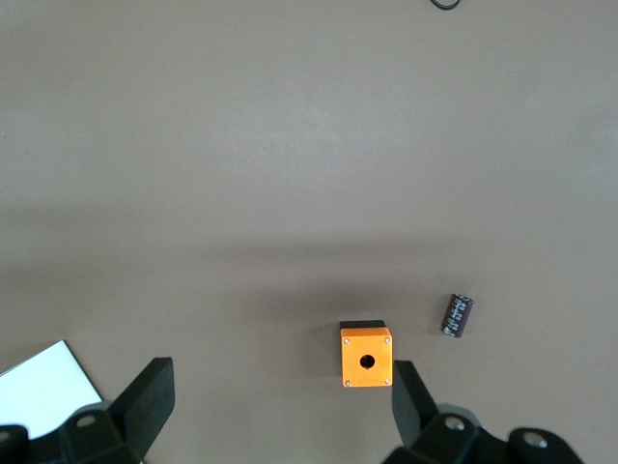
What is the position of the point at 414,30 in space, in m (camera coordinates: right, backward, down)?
(0.149, -0.536, -0.294)

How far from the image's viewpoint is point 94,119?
1.828ft

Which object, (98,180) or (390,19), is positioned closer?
(390,19)

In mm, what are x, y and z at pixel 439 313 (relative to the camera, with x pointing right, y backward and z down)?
(204, -593, 128)

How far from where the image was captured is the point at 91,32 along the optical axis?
54.1cm

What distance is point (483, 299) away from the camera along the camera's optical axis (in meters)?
0.589

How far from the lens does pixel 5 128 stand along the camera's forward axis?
55.9cm

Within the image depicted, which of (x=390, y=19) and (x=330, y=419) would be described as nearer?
(x=390, y=19)

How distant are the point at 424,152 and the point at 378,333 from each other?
0.912ft

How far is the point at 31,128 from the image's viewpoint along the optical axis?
559mm

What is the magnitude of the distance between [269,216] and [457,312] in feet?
1.058

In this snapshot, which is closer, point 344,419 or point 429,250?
point 429,250

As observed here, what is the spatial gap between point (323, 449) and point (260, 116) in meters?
0.553

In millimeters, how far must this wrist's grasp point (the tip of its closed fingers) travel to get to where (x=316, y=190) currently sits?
424

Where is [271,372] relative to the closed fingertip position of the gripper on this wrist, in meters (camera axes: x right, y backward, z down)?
(-0.054, -0.446, 0.168)

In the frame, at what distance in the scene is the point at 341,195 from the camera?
57.0cm

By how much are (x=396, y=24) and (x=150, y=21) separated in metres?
0.357

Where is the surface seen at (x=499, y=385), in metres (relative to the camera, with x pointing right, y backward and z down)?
(0.309, -0.609, 0.249)

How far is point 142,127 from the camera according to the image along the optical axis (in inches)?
21.98

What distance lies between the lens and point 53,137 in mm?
561

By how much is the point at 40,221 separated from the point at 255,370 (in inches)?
16.23

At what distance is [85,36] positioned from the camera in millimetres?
542

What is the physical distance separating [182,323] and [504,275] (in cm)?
51.8

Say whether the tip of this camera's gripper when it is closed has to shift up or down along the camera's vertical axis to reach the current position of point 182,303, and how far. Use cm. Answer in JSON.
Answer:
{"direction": "down", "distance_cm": 5.1}

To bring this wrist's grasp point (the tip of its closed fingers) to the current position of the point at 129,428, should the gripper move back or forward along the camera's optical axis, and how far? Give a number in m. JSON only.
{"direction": "back", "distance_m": 0.048}
